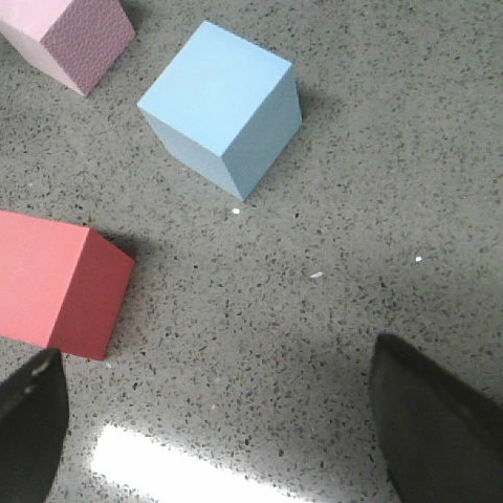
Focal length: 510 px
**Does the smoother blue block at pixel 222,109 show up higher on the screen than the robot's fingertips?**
yes

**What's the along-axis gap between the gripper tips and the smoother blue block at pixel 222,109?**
around 6.6 in

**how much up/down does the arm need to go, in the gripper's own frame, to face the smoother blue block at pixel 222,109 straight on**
1.6 in up

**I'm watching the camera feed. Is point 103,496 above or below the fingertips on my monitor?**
below

